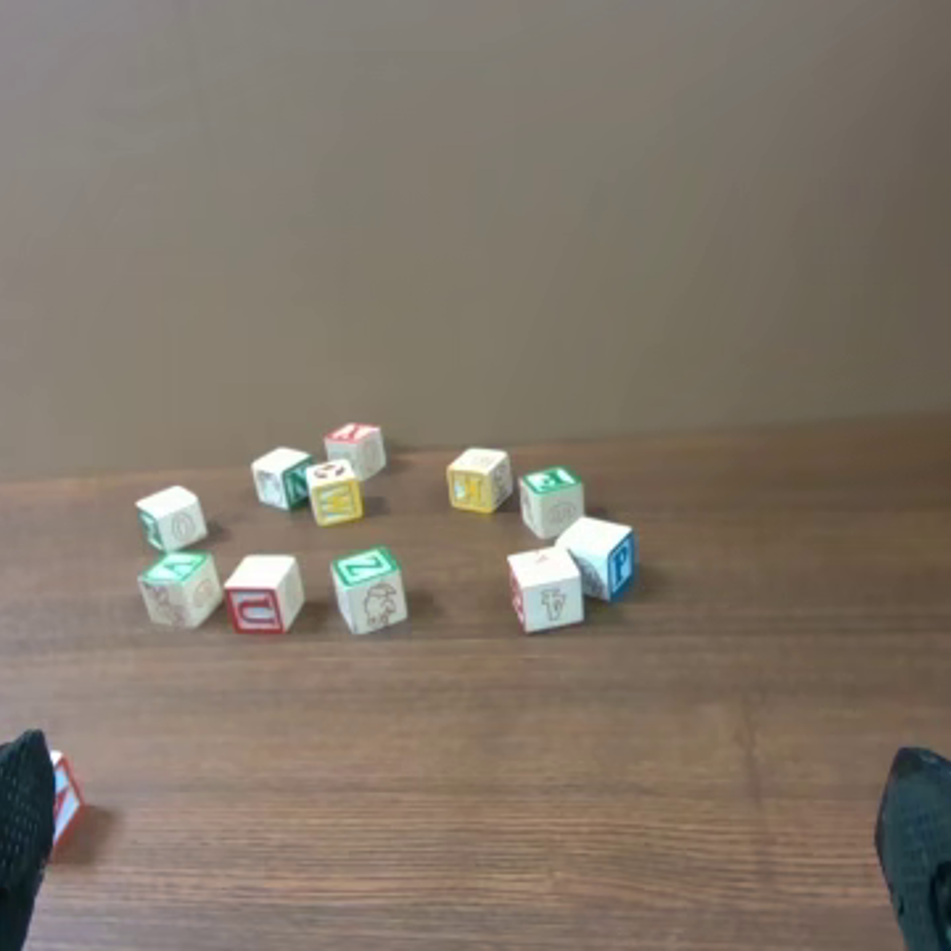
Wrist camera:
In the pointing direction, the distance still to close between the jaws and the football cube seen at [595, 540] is 31.5 centimeters.
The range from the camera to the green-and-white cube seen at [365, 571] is 44.0 centimeters.
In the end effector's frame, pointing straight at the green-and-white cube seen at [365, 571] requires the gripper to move down.
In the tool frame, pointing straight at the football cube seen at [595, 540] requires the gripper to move down.
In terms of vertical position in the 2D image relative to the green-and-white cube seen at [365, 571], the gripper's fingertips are further down.
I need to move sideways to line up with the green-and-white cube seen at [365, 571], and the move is 5.4 centimeters left.
